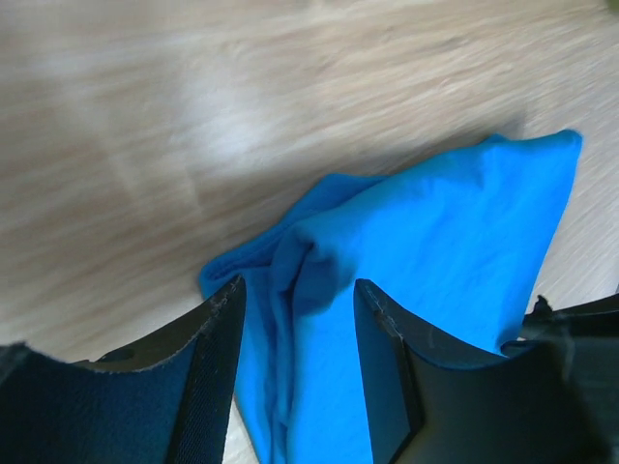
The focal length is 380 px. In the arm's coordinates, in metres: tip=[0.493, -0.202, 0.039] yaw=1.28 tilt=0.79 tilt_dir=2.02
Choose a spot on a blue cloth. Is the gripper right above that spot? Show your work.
Blue cloth: at (452, 232)
Where the gripper would land: (301, 280)
Offset right in the picture ≈ 0.094 m
Offset up in the picture ≈ 0.000 m
Picture right, in the arm's axes = (cos(yaw), sin(yaw)) = (cos(1.28), sin(1.28)) = (0.287, 0.958)
Picture up, in the arm's axes = (-sin(yaw), cos(yaw)) = (-0.958, 0.287)
Move = offset right × picture right + offset up × picture up = 0.094 × (0.287, 0.958) + 0.000 × (-0.958, 0.287) = (0.027, 0.090) m
Goal = tip + move = (0.493, -0.202) + (0.027, 0.090) = (0.520, -0.112) m
Length of the move = √(0.027² + 0.090²) = 0.094 m
Lined up (within 0.02 m)? 0.094 ≥ 0.02, so no
